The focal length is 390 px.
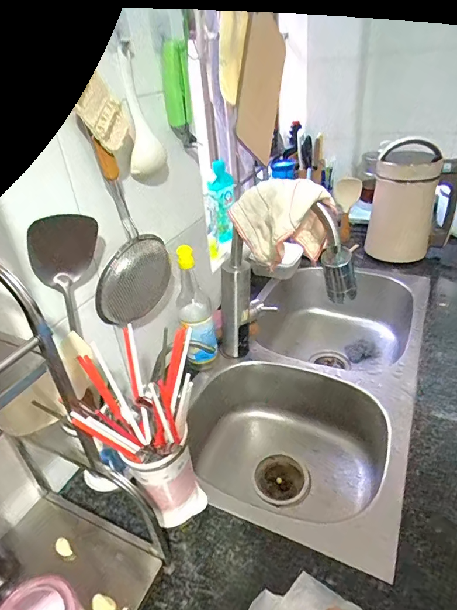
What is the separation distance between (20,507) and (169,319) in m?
0.381

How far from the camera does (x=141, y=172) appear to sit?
0.640 m

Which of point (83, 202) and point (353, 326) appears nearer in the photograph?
point (83, 202)

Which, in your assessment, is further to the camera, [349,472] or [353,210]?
[353,210]

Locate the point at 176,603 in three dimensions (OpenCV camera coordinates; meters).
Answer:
(-0.063, 0.363, 0.477)

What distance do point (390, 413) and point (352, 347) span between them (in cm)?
42.1

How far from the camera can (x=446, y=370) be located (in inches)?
30.64

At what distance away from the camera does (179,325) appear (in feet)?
2.540

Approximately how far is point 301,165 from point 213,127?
47.4 centimetres

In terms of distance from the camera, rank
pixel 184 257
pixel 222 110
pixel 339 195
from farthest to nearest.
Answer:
pixel 339 195
pixel 222 110
pixel 184 257

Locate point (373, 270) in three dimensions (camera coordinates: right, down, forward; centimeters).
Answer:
(41.3, -9.7, 111.4)

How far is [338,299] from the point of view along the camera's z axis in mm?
705

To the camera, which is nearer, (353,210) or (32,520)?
(32,520)

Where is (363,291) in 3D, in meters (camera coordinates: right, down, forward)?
(0.388, -0.038, 1.125)

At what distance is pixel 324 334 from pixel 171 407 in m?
0.776

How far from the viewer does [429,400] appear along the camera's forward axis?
713 millimetres

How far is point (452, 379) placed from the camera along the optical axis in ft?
2.478

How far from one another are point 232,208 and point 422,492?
0.531 m

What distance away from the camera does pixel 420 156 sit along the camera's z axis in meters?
1.067

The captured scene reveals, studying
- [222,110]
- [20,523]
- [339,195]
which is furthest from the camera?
[339,195]

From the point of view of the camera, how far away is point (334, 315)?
1195 millimetres

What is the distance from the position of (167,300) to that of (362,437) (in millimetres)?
466

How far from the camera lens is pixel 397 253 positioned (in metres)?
1.318
